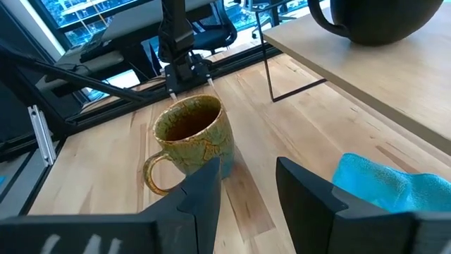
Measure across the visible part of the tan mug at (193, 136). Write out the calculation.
Actual span ≈ 11.9 cm
Edge pixels: (145, 161), (227, 119)
Apparent span = √((227 - 145)² + (161 - 119)²) = 92 px
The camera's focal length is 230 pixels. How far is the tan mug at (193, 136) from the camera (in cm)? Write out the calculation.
Distance from the camera = focal length · actual span / apparent span = 230 · 11.9 / 92 = 29.8 cm
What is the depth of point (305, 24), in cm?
37.4
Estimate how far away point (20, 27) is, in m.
2.61
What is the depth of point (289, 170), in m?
0.09
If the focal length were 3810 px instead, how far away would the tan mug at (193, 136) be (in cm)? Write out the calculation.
Distance from the camera = focal length · actual span / apparent span = 3810 · 11.9 / 92 = 492.8 cm
